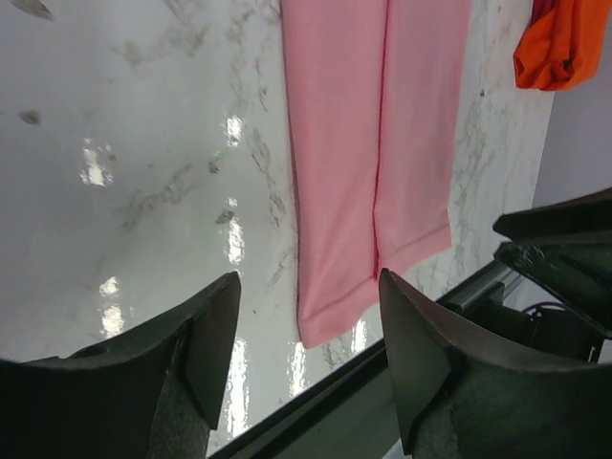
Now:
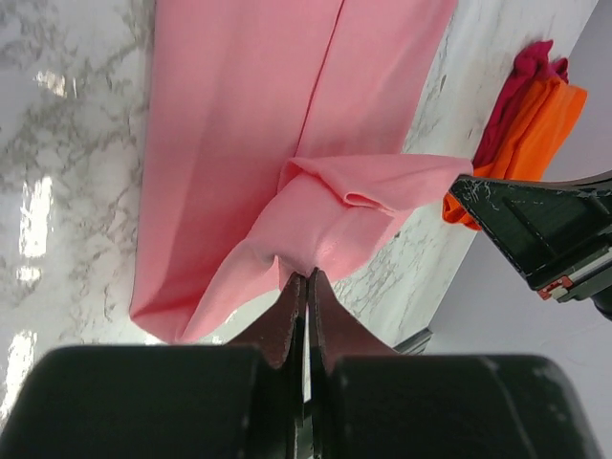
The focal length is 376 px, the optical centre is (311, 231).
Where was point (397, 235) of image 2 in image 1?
[482, 94]
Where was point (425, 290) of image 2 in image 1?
[516, 182]
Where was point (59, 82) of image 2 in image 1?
out of view
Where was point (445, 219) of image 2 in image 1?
[519, 87]
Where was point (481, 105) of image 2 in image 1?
out of view
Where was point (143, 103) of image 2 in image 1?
out of view
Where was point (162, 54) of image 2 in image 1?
out of view
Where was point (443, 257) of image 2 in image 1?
[525, 142]
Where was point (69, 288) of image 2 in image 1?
[229, 53]
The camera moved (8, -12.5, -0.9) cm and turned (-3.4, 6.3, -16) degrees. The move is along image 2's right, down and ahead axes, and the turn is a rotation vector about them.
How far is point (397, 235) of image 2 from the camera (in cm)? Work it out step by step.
In image 1: (482, 94)
Lens distortion: small
Corrected for the turn = (482, 94) rotated by (3.4, -6.3, 16) degrees = (470, 122)
Shift in y = 122 − 235 = -113 px
Pixels from centre = 122 − 231 = -109 px
Depth = (focal length × move down − pixels from centre × move ahead) ÷ shift = (376 × (-12.5) − (-109) × (-0.9)) ÷ (-113) = (-4700 − 98.1) ÷ (-113) = -4798.1 ÷ (-113) = 42.5 cm
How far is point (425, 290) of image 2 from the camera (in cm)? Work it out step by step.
In image 1: (516, 182)
Lens distortion: small
Corrected for the turn = (516, 182) rotated by (3.4, -6.3, 16) degrees = (475, 213)
Shift in y = 213 − 290 = -77 px
Pixels from centre = 213 − 231 = -18 px
Depth = (focal length × move down − pixels from centre × move ahead) ÷ shift = (376 × (-12.5) − (-18) × (-0.9)) ÷ (-77) = (-4700 − 16.2) ÷ (-77) = -4716.2 ÷ (-77) = 61.2 cm
